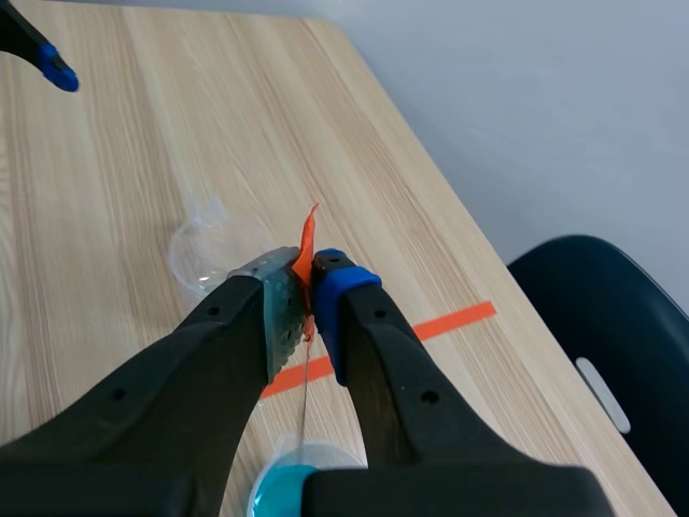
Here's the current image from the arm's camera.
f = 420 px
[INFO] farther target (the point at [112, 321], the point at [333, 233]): point at [333, 233]
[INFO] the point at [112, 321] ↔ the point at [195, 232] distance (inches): 5
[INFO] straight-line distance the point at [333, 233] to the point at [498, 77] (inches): 22
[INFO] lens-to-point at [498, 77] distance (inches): 34
